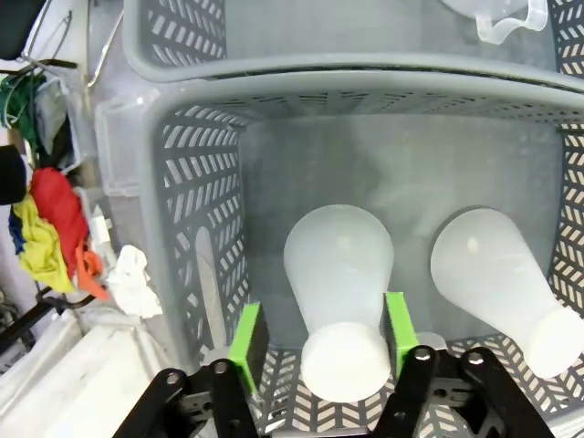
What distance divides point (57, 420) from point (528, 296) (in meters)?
1.336

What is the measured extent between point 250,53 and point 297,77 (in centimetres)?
13.7

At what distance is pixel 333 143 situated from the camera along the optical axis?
23.9 cm

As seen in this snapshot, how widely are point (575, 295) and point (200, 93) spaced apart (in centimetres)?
31.7

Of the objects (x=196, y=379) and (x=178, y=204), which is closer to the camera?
(x=196, y=379)

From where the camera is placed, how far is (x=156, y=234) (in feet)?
0.455

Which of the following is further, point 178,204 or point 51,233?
point 51,233

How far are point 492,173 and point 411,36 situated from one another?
0.409 feet

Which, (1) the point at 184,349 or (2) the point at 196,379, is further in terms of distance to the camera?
(1) the point at 184,349

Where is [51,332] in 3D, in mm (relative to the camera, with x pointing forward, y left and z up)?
(1262, 1200, -535)

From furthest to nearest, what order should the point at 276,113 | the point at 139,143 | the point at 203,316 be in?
the point at 276,113 > the point at 203,316 > the point at 139,143

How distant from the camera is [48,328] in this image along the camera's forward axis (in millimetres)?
1280

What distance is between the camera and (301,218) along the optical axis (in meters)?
0.255

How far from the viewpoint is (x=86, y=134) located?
1.090 m

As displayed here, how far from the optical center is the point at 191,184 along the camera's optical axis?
0.549 feet

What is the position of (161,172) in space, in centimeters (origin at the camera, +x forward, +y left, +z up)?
(13.8, 5.9, 2.3)

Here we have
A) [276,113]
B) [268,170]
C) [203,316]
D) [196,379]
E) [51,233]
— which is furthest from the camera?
[51,233]

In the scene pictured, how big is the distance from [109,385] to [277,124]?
139.0 cm

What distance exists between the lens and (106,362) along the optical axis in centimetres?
116.5

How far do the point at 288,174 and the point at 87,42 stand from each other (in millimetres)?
1396

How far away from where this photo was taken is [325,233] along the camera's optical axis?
0.734 feet

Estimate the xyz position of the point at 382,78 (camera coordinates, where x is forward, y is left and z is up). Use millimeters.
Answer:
(111, -32, 53)

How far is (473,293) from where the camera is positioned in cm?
20.0
